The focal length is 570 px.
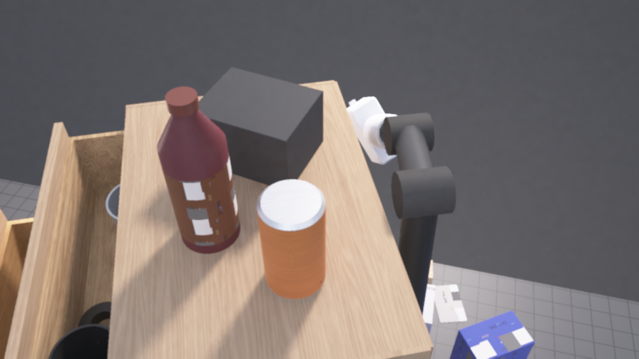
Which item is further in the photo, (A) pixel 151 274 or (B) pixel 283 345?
(A) pixel 151 274

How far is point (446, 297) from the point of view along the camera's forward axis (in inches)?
46.15

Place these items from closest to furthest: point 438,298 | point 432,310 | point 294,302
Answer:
point 294,302, point 432,310, point 438,298

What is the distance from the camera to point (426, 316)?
106.6 cm

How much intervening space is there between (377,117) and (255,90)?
0.288m

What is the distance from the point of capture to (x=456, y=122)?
2.602m

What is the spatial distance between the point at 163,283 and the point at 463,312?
71.5 cm

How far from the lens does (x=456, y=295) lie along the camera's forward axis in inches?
46.29

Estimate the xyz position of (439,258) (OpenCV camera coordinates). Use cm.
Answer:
(43.4, 28.8, 206.2)

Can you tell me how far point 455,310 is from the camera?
1.150 m

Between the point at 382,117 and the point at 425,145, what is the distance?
15.9cm

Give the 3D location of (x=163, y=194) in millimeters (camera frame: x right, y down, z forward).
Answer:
(-196, 19, 717)

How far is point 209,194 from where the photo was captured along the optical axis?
1.922ft

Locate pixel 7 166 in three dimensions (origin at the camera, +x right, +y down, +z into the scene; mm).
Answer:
(-1325, -56, 2421)

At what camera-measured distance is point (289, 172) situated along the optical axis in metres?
0.698

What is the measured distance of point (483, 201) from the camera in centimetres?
225.9

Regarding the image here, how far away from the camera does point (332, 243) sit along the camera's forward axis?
0.661 m

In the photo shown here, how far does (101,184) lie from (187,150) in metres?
0.435

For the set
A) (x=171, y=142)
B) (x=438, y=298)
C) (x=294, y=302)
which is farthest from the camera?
(x=438, y=298)

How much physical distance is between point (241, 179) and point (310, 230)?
229 millimetres

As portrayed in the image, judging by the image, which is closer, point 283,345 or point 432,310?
point 283,345

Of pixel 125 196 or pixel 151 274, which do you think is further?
pixel 125 196

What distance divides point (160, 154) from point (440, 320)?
76.0 centimetres
